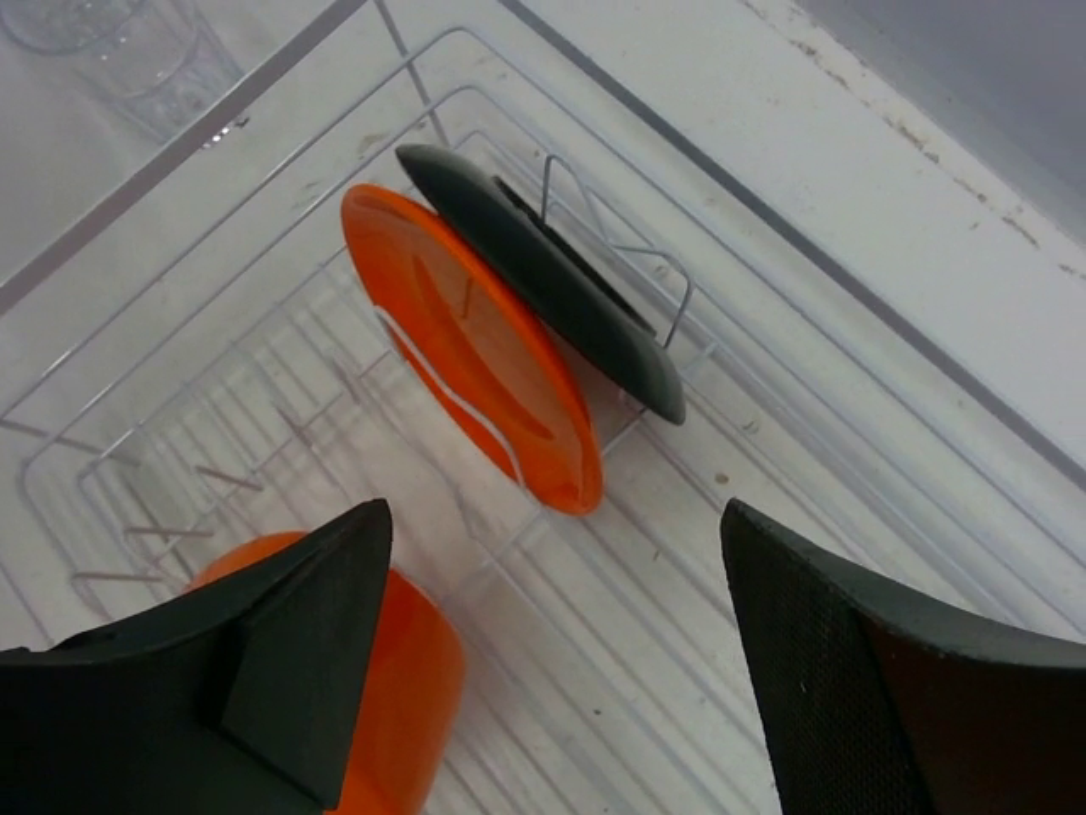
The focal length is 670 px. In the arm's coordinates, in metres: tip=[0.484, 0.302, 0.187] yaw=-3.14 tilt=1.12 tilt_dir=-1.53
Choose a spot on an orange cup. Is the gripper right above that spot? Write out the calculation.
Orange cup: at (413, 691)
Spot straight below the gripper: (586, 542)
Offset right in the image ≈ -0.053 m
Offset up in the image ≈ -0.054 m
Image right, in the arm's axes = (cos(yaw), sin(yaw)) = (cos(-3.14), sin(-3.14)) = (-1.000, -0.002)
Image up, in the arm's axes = (-sin(yaw), cos(yaw)) = (0.002, -1.000)
Move = offset right × image right + offset up × image up = -0.053 × (-1.000, -0.002) + (-0.054) × (0.002, -1.000) = (0.053, 0.054) m
Target = tip + move = (0.484, 0.302) + (0.053, 0.054) = (0.537, 0.356) m
Length of the move = √(0.053² + 0.054²) = 0.076 m
Lined up (within 0.02 m)? 0.076 ≥ 0.02, so no
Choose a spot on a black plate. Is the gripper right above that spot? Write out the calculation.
Black plate: at (530, 255)
Spot straight below the gripper: (586, 542)
Offset right in the image ≈ -0.009 m
Offset up in the image ≈ 0.077 m
Image right, in the arm's axes = (cos(yaw), sin(yaw)) = (cos(-3.14), sin(-3.14)) = (-1.000, -0.002)
Image up, in the arm's axes = (-sin(yaw), cos(yaw)) = (0.002, -1.000)
Move = offset right × image right + offset up × image up = -0.009 × (-1.000, -0.002) + 0.077 × (0.002, -1.000) = (0.009, -0.077) m
Target = tip + move = (0.484, 0.302) + (0.009, -0.077) = (0.493, 0.225) m
Length of the move = √(0.009² + (-0.077)²) = 0.078 m
Lined up (within 0.02 m)? 0.078 ≥ 0.02, so no
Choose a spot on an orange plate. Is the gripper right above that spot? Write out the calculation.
Orange plate: at (431, 296)
Spot straight below the gripper: (586, 542)
Offset right in the image ≈ -0.053 m
Offset up in the image ≈ 0.087 m
Image right, in the arm's axes = (cos(yaw), sin(yaw)) = (cos(-3.14), sin(-3.14)) = (-1.000, -0.002)
Image up, in the arm's axes = (-sin(yaw), cos(yaw)) = (0.002, -1.000)
Move = offset right × image right + offset up × image up = -0.053 × (-1.000, -0.002) + 0.087 × (0.002, -1.000) = (0.053, -0.087) m
Target = tip + move = (0.484, 0.302) + (0.053, -0.087) = (0.537, 0.215) m
Length of the move = √(0.053² + (-0.087)²) = 0.102 m
Lined up (within 0.02 m)? 0.102 ≥ 0.02, so no
